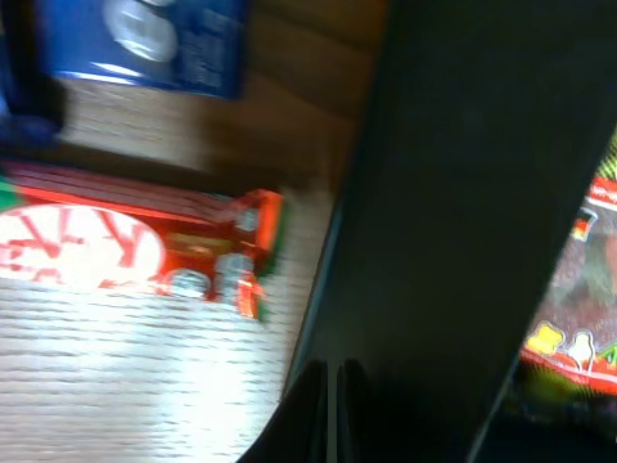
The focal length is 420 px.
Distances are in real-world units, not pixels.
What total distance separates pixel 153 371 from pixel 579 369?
150 mm

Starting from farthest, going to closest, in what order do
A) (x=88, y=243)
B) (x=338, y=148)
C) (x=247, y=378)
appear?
(x=247, y=378) > (x=338, y=148) > (x=88, y=243)

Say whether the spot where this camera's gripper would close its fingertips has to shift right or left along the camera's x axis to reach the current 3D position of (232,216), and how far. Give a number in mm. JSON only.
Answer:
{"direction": "left", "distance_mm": 24}

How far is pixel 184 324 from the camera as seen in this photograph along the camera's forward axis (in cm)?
13.6

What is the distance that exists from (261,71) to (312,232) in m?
0.050

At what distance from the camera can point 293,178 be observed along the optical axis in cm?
12.6

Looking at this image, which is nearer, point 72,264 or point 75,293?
point 72,264

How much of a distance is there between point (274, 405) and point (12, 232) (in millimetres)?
102

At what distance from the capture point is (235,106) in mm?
115

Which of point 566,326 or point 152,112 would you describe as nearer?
point 152,112

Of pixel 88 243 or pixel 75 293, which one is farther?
pixel 75 293

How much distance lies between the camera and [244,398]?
0.496 feet

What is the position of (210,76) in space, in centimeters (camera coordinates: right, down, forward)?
(-2.1, -3.4, 9.2)

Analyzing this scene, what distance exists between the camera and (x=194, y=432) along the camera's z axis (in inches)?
6.00

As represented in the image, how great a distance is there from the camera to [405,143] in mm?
105

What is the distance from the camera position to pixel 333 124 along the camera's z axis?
122 millimetres

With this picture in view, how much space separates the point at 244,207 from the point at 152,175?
0.028 meters

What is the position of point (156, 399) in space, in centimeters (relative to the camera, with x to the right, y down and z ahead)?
(-5.2, 5.7, 14.4)

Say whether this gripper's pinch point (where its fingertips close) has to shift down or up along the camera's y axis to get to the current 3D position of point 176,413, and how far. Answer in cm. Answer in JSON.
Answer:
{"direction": "down", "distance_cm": 3.0}

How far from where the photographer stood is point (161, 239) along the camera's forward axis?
10.7 cm

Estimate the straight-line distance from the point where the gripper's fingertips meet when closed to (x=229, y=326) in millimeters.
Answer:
54

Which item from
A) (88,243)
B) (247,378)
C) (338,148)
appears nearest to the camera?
(88,243)

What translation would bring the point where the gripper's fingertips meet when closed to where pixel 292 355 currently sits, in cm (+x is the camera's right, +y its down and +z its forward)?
(-1.0, 1.0, 5.2)

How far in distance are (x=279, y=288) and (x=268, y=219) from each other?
1.22 inches

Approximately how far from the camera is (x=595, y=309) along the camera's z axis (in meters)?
0.137

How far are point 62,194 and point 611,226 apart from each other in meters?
0.155

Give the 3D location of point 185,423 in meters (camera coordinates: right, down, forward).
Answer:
(-0.044, 0.068, 0.150)
